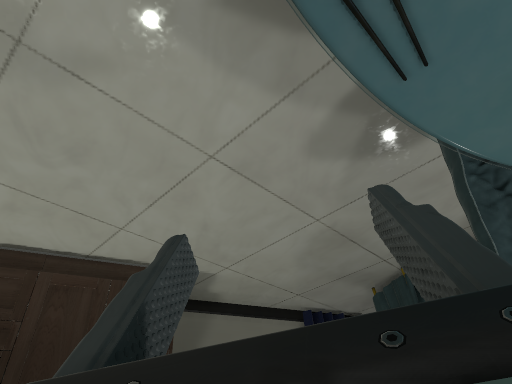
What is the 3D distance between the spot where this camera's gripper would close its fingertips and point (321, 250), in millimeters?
2257

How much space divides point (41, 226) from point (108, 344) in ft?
7.184

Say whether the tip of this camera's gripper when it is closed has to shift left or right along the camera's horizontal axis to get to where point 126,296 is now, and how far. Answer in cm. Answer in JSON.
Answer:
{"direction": "left", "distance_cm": 6.0}

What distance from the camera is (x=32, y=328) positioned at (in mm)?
1880

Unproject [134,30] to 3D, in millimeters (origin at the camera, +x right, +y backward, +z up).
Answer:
(-388, -1133, 515)

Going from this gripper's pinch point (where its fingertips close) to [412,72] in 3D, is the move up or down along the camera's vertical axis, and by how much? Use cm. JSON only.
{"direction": "up", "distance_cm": 16.4}

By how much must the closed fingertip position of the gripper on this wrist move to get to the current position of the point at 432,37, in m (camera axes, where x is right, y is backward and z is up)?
(0.182, -0.206, 0.191)

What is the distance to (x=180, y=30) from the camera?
1141 mm

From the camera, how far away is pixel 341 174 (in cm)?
175.6

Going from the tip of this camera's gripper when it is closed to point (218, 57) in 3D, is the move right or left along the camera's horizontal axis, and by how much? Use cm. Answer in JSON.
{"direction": "left", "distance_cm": 14.1}

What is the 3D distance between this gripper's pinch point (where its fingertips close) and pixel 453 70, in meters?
0.369

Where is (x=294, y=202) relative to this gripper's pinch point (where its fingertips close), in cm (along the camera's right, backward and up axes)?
(19.6, -173.7, -3.6)

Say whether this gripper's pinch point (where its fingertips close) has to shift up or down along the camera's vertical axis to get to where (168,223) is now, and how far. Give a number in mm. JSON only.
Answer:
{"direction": "down", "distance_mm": 158}

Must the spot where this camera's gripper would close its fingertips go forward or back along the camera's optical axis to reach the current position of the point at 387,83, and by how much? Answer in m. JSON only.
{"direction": "forward", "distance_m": 0.251}

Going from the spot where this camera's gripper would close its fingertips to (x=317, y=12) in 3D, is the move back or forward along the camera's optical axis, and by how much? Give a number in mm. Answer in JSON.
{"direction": "forward", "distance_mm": 178}

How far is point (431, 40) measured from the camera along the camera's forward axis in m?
0.393

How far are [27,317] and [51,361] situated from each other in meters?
0.271

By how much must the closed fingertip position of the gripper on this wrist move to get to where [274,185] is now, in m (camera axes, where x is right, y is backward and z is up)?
(0.082, -1.611, 0.054)

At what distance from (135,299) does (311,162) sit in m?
1.586

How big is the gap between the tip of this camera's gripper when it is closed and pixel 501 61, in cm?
40.4
